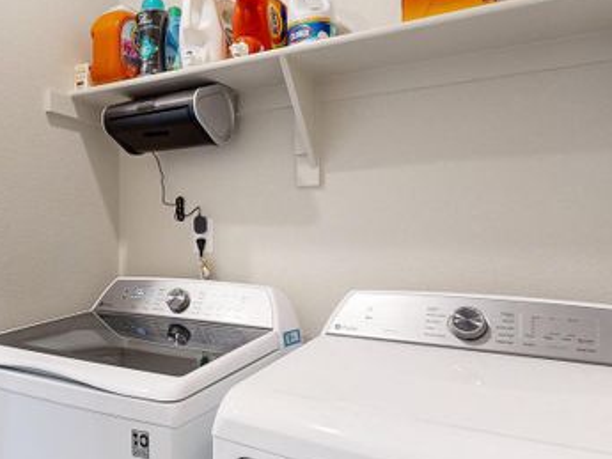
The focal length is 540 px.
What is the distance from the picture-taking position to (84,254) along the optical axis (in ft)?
5.80

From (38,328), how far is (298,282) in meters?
0.81

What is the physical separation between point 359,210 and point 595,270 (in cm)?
56

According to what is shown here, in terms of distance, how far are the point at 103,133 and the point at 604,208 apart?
1475mm

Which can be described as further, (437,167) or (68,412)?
(437,167)

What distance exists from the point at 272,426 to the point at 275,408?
31mm

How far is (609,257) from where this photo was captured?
58.6 inches

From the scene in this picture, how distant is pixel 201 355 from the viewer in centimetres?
131

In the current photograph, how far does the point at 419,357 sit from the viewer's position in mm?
1271

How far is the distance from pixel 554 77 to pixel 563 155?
192 mm

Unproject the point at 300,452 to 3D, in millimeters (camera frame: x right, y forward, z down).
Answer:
(-17, 819, 329)

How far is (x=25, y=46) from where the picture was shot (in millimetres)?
1547

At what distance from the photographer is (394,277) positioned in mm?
1642

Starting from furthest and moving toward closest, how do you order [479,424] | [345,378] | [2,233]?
[2,233], [345,378], [479,424]

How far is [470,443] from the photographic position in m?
0.78

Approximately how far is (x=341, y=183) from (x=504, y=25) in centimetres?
55

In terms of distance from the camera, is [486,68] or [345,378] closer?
[345,378]

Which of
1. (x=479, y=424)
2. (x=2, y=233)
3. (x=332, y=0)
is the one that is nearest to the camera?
(x=479, y=424)

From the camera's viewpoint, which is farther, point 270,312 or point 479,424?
point 270,312

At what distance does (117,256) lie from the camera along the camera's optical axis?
76.5 inches

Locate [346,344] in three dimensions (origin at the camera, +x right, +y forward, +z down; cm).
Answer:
(8, 134, 27)

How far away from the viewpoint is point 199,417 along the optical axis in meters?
1.10

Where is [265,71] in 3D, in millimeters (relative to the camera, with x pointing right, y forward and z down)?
(-135, 1609, -458)
